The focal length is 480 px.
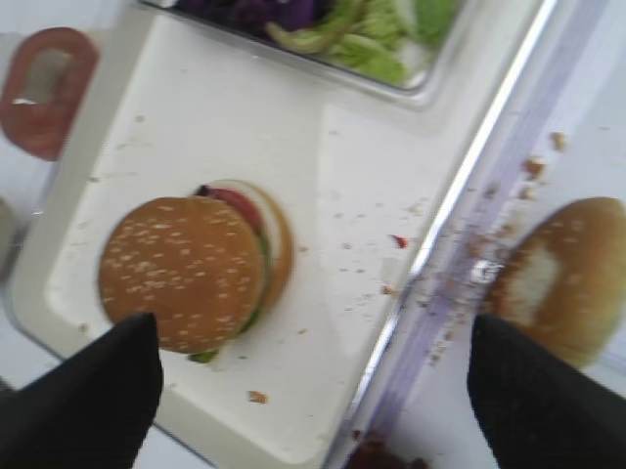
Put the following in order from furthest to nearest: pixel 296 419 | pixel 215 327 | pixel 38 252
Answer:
pixel 38 252, pixel 296 419, pixel 215 327

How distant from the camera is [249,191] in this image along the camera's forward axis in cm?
28.6

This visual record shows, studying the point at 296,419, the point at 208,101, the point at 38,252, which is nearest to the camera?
the point at 296,419

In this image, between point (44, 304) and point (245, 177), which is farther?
point (44, 304)

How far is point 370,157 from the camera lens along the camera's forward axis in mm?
278

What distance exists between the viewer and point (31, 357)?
35.5 cm

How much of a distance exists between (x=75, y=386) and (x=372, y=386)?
8.44 inches

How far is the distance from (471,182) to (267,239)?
0.12 metres

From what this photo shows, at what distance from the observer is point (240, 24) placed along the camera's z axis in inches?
11.51

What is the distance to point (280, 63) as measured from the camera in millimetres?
302

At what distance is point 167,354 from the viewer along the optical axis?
31.6 cm

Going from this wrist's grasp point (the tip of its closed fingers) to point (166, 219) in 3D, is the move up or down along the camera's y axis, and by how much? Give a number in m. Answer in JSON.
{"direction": "up", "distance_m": 0.033}

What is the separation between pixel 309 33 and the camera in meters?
0.26

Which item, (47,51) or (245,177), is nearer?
(245,177)

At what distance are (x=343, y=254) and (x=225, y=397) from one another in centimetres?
11.8

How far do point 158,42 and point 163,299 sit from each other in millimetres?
191

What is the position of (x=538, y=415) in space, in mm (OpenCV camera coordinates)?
(40, 36, 87)

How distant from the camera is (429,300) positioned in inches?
10.41

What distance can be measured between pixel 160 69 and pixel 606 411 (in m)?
0.33

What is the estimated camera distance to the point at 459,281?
259mm

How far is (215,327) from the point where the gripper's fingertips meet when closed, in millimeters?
133

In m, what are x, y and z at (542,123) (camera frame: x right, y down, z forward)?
(0.117, -0.050, 0.249)

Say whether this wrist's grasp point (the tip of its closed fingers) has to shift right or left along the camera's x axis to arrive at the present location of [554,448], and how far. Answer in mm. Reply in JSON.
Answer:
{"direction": "right", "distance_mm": 41}

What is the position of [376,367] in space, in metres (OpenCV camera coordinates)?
(0.034, 0.084, 0.270)

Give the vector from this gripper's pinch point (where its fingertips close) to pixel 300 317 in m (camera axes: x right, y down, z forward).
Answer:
(-0.009, 0.026, 0.168)

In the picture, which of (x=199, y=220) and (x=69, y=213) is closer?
(x=199, y=220)

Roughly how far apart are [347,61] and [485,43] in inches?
2.94
